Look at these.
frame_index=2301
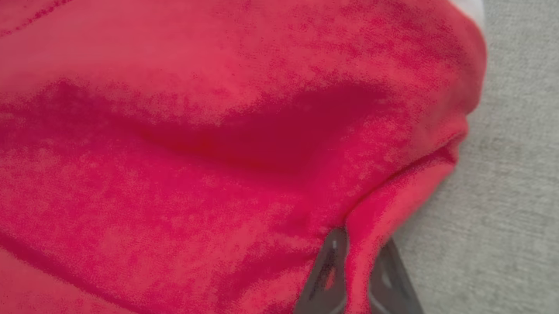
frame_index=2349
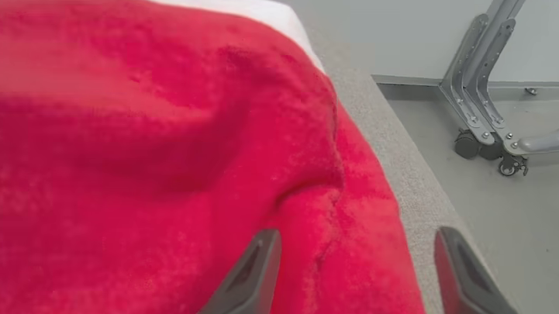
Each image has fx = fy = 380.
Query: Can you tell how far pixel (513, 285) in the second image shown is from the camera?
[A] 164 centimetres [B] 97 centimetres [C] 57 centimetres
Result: [C] 57 centimetres
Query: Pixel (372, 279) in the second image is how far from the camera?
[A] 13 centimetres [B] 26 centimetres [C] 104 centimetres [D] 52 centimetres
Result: [A] 13 centimetres
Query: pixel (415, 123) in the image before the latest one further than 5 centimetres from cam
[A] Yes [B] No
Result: [A] Yes
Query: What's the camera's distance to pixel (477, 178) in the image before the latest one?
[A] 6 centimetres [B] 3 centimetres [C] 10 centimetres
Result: [C] 10 centimetres
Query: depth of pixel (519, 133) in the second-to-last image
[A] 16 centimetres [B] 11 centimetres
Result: [B] 11 centimetres
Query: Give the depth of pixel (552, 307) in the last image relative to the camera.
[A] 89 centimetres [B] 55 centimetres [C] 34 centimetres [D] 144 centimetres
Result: [B] 55 centimetres
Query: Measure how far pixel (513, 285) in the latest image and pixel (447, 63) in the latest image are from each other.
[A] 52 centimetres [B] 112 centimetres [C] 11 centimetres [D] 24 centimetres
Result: [A] 52 centimetres
